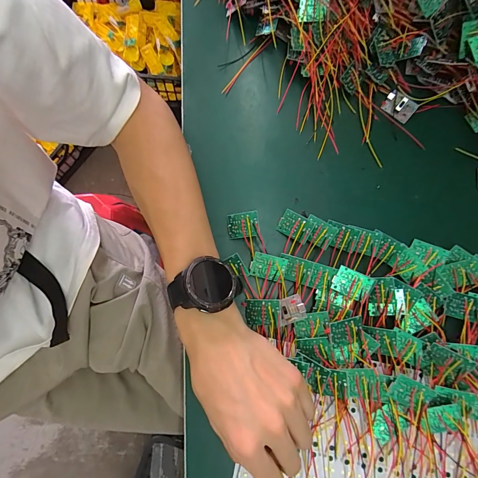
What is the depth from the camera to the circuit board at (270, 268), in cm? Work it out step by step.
Edges: (250, 263), (285, 271)
True span across the view: about 3.7 cm
Apparent span = sqrt((285 - 250)^2 + (271 - 263)^2) = 36 px
Focal length: about 300 px
Depth = focal length * true span / apparent span = 300 * 3.7 / 36 = 30.8 cm
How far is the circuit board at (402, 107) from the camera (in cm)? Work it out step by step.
Edges: (387, 96), (413, 114)
True span across the view: about 3.9 cm
Apparent span = sqrt((413 - 387)^2 + (114 - 96)^2) = 32 px
Depth = focal length * true span / apparent span = 300 * 3.9 / 32 = 36.6 cm
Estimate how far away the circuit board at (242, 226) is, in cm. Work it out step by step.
Edges: (227, 225), (258, 225)
True span across the view: about 3.4 cm
Apparent span = 258 - 227 = 31 px
Depth = focal length * true span / apparent span = 300 * 3.4 / 31 = 32.9 cm
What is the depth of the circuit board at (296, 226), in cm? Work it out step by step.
Edges: (279, 218), (309, 234)
True span across the view: about 3.6 cm
Apparent span = sqrt((309 - 279)^2 + (234 - 218)^2) = 34 px
Depth = focal length * true span / apparent span = 300 * 3.6 / 34 = 31.8 cm
